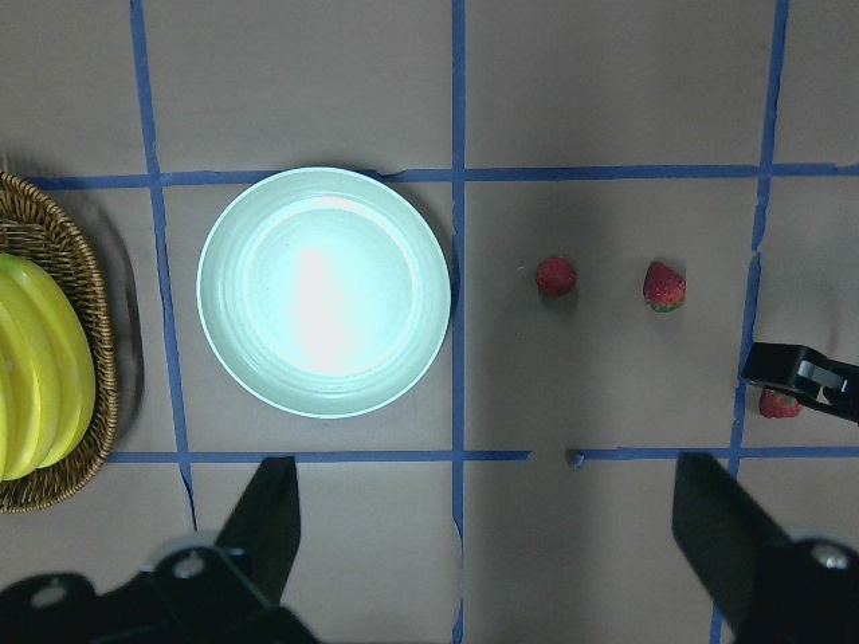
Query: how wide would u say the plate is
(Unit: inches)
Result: Roughly 7.7 inches.
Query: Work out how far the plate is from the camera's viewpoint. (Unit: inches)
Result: Approximately 19.6 inches.
